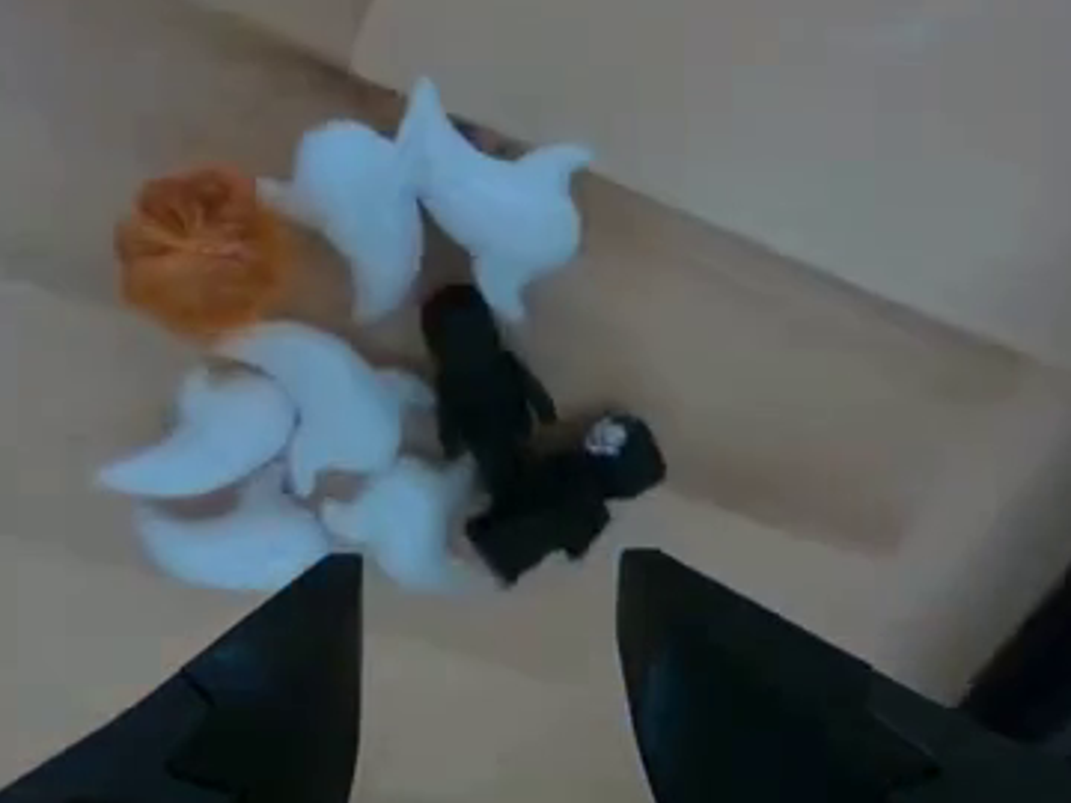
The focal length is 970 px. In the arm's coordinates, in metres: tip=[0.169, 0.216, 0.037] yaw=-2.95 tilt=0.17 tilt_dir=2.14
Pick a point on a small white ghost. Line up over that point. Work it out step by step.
Small white ghost: pixel (501, 203)
Spot straight below the gripper: (462, 406)
Offset right in the image ≈ 0.004 m
Offset up in the image ≈ 0.031 m
Image right, in the arm's axes = (cos(yaw), sin(yaw)) = (cos(-2.95), sin(-2.95)) = (-0.982, -0.190)
Image up, in the arm's axes = (-sin(yaw), cos(yaw)) = (0.190, -0.982)
Move = offset right · image right + offset up · image up = 0.004 · (-0.982, -0.190) + 0.031 · (0.190, -0.982) = (0.002, -0.031) m
Target = tip + move = (0.169, 0.216) + (0.002, -0.031) = (0.171, 0.185) m
Distance to move = √(0.002² + (-0.031)²) = 0.031 m
Lined up already (within 0.02 m)? 0.031 ≥ 0.02, so no
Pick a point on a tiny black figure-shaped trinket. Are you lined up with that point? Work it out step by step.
Tiny black figure-shaped trinket: pixel (548, 516)
Spot straight below the gripper: (462, 406)
Offset right in the image ≈ 0.014 m
Offset up in the image ≈ -0.019 m
Image right, in the arm's axes = (cos(yaw), sin(yaw)) = (cos(-2.95), sin(-2.95)) = (-0.982, -0.190)
Image up, in the arm's axes = (-sin(yaw), cos(yaw)) = (0.190, -0.982)
Move = offset right · image right + offset up · image up = 0.014 · (-0.982, -0.190) + (-0.019) · (0.190, -0.982) = (-0.017, 0.016) m
Target = tip + move = (0.169, 0.216) + (-0.017, 0.016) = (0.152, 0.232) m
Distance to move = √((-0.017)² + 0.016²) = 0.023 m
Lined up (within 0.02 m)? 0.023 ≥ 0.02, so no
